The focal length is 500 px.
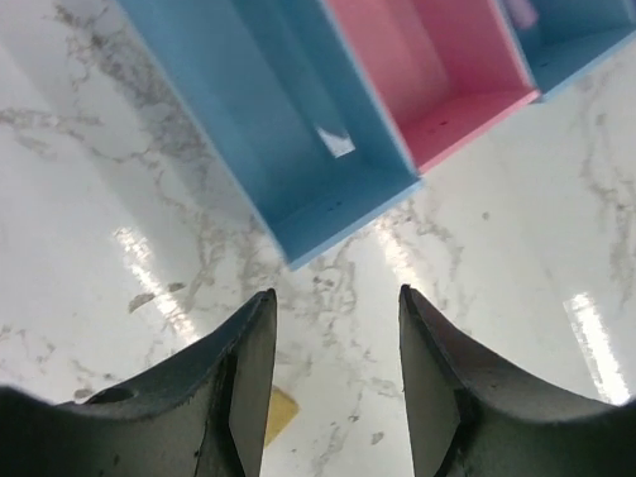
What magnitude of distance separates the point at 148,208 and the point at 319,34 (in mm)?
130

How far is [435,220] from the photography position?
323 millimetres

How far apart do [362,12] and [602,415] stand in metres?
0.282

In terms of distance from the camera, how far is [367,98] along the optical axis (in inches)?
8.82

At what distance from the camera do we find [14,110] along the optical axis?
25.2 centimetres

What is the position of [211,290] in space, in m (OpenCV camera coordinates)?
(-0.062, 0.030, 0.294)

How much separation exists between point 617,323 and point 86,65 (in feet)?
1.337

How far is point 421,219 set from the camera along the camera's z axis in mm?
320

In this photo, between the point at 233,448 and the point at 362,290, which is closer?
the point at 233,448

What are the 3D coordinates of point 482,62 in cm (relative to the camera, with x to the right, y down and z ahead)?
(8.7, -9.3, 25.9)

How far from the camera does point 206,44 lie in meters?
0.265

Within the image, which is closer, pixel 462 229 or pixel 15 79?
pixel 15 79

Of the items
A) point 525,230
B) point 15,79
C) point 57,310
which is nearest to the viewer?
point 15,79

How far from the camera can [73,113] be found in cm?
25.9

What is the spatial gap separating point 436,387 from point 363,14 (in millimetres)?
248

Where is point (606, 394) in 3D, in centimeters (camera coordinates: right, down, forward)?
(23.6, 12.7, 39.2)

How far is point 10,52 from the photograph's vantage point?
247 millimetres

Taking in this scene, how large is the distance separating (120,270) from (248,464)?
20.1 centimetres

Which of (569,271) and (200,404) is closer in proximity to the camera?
(200,404)

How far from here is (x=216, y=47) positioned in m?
0.267

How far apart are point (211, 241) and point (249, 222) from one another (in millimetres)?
24

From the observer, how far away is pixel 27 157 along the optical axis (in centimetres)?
25.7

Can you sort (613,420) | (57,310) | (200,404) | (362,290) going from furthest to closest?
(362,290) → (57,310) → (200,404) → (613,420)
